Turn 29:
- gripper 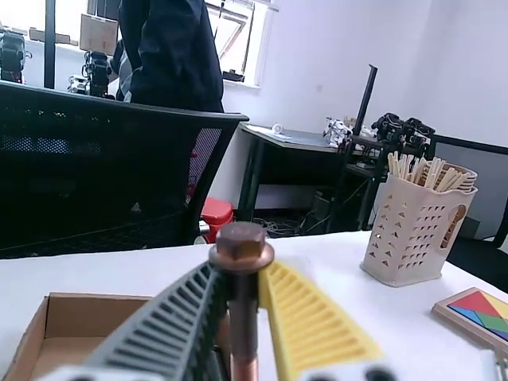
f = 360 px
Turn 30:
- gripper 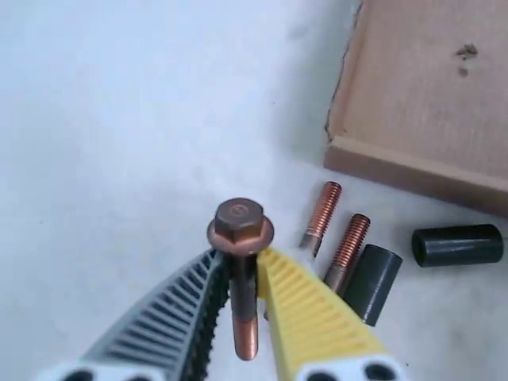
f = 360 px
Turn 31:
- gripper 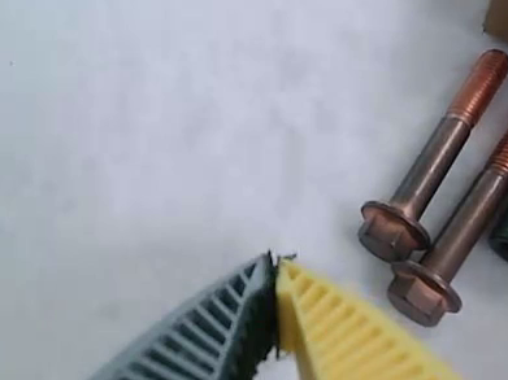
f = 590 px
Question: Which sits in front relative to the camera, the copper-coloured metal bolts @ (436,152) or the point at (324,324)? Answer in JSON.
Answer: {"value": "point at (324,324)"}

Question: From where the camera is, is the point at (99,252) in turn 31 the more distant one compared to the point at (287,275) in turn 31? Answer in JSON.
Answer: {"value": true}

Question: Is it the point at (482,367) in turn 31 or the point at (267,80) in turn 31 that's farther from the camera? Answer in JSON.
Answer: {"value": "point at (267,80) in turn 31"}

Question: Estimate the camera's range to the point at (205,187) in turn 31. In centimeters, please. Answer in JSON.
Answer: {"value_cm": 17.6}

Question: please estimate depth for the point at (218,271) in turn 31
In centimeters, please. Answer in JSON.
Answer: {"value_cm": 16.8}

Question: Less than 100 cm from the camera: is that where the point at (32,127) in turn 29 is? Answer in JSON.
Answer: {"value": true}

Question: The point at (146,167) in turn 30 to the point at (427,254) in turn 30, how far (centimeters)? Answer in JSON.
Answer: {"value_cm": 14.8}

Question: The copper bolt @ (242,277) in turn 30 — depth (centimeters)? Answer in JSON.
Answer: {"value_cm": 11.7}

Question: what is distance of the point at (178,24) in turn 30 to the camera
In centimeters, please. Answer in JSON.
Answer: {"value_cm": 21.3}

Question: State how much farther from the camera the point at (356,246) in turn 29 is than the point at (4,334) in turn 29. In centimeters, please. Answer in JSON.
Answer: {"value_cm": 29.4}

